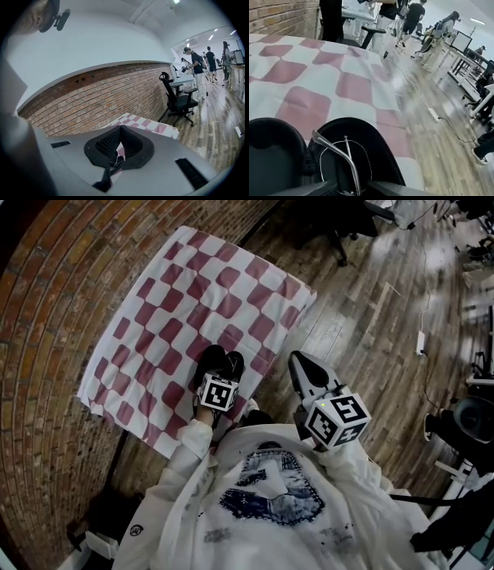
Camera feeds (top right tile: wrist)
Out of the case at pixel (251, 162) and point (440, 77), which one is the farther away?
point (440, 77)
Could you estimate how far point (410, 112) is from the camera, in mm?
around 1569 millimetres
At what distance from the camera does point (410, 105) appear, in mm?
around 1691 millimetres
